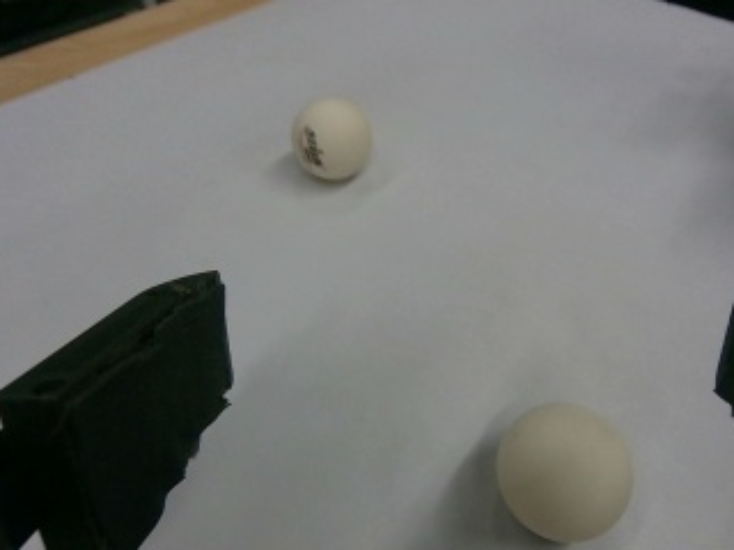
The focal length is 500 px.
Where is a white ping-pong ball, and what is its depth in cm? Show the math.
Position in the image: (563, 452)
Endpoints: (517, 519), (610, 427)
Size in the image = sqrt((610 - 517)**2 + (519 - 427)**2) = 131 px
Physical size ~ 3.9 cm
Depth = focal length * physical size / size in the image = 500 * 3.9 / 131 = 14.9 cm
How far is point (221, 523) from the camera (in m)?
0.153
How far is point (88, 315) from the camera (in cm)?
19.7
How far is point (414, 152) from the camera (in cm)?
28.3
